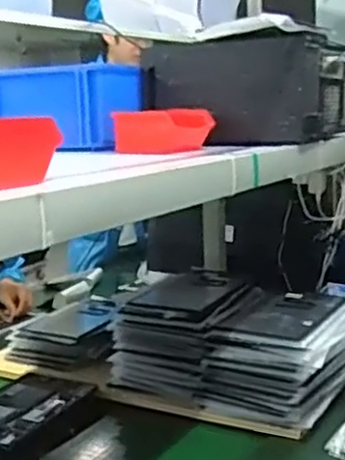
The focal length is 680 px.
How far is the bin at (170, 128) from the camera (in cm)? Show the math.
Edge pixels: (114, 131), (215, 125)
Actual span ≈ 17.0 cm
Span in the image = √((215 − 114)² + (131 − 125)²) = 101 px
Distance from the camera = focal length × actual span / span in the image = 680 × 17.0 / 101 = 114.5 cm
